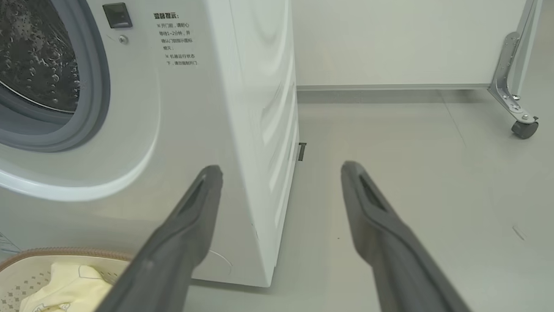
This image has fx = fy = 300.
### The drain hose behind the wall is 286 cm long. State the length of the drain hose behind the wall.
The drain hose is 286 cm long.

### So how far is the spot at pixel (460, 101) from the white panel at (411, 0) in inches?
14.8 inches.

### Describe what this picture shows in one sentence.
Two dark gripper fingers reach over a pale floor beside a white front-loading washing machine, with a basket holding pale yellow cloth at the lower left and a white panel behind.

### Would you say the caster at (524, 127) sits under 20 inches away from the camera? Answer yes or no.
No.

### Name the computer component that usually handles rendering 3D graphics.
The GPU (graphics processing unit)

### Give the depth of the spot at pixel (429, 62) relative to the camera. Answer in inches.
34.0 inches.

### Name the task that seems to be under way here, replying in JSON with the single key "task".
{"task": "doing laundry"}

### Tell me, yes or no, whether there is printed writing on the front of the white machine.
Yes, there is dark printed writing on its front.

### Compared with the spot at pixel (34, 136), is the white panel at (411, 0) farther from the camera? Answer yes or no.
Yes.

